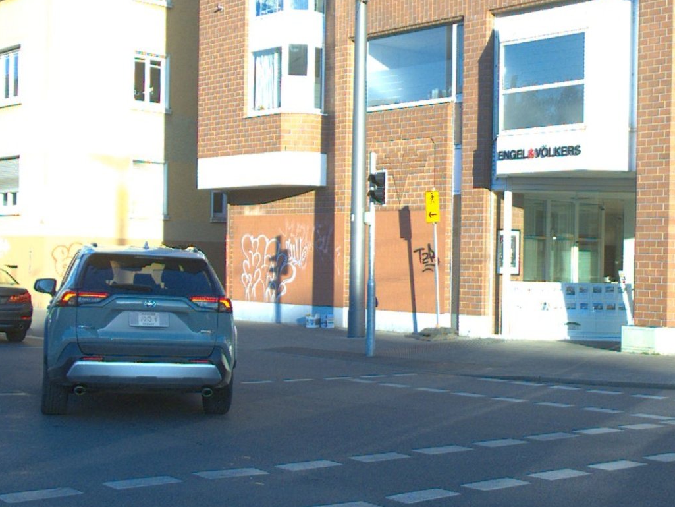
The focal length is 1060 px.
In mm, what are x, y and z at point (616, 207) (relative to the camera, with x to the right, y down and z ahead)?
(7688, -1215, 28868)

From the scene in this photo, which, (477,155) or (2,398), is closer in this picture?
(2,398)

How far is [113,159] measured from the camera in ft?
114

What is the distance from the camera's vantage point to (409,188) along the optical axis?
23.8m

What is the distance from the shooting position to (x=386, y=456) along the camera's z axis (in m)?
8.54

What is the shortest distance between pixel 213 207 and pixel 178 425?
90.0 feet

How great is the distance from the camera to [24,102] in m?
34.7

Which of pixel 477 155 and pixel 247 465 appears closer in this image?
pixel 247 465

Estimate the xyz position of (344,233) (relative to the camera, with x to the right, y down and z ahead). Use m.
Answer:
(0.18, -0.45, 25.43)

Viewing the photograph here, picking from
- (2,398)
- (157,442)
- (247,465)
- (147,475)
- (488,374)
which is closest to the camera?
(147,475)

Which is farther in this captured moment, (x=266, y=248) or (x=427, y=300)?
(x=266, y=248)

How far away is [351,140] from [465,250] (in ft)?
15.0

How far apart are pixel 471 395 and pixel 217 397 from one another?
411cm

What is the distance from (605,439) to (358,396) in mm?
4041

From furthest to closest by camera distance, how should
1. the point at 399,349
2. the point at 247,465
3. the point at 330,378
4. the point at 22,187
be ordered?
1. the point at 22,187
2. the point at 399,349
3. the point at 330,378
4. the point at 247,465

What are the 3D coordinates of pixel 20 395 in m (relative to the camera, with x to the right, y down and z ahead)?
(-3.51, 1.51, 12.14)

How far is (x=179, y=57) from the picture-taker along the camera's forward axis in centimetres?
3645

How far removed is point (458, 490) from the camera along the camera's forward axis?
7.21m

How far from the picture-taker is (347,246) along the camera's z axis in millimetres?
25381

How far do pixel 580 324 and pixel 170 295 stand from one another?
44.4 feet

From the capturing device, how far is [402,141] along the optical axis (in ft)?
78.5

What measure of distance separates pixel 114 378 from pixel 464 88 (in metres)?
14.3

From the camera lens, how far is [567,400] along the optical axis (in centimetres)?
1261
